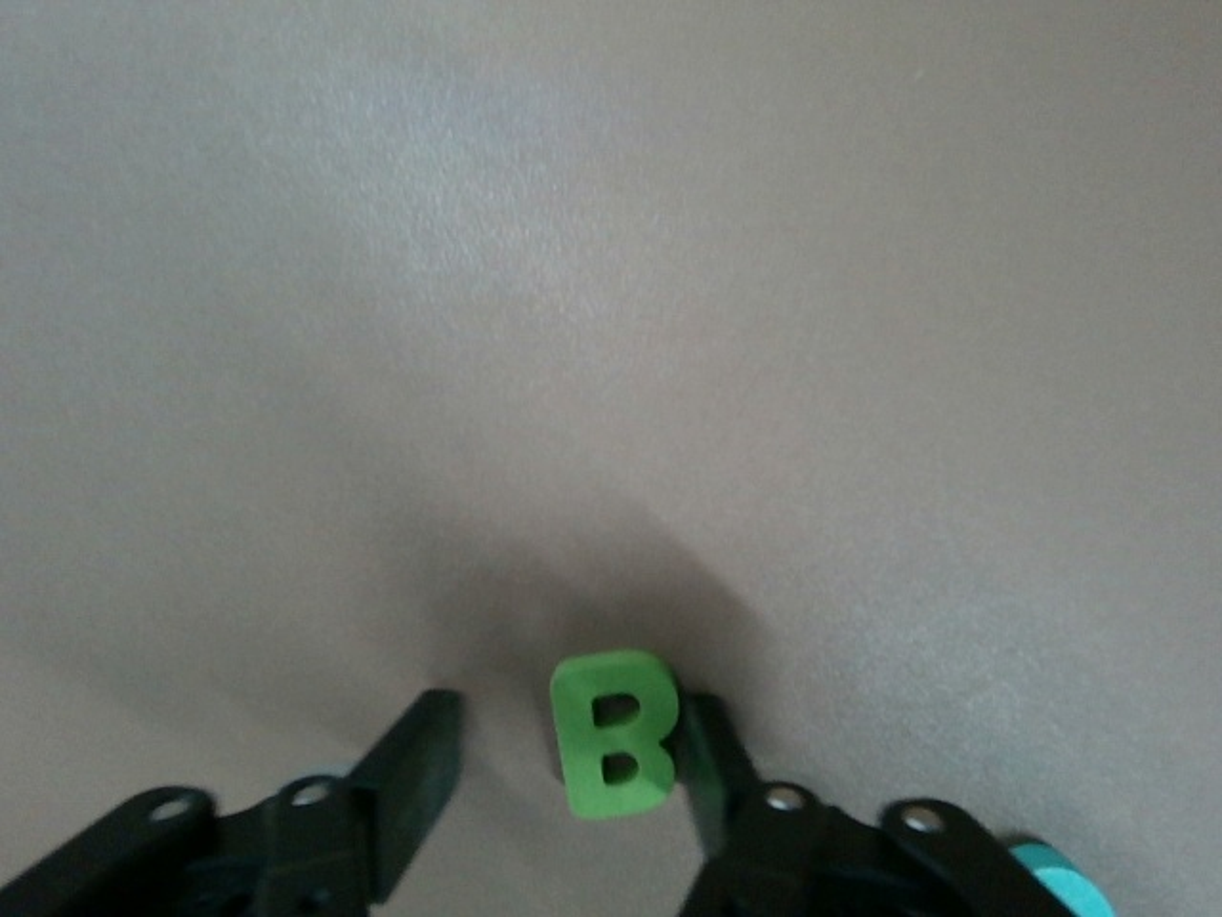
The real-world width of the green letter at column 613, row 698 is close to 2 centimeters.
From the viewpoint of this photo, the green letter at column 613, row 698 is 15 centimeters away.
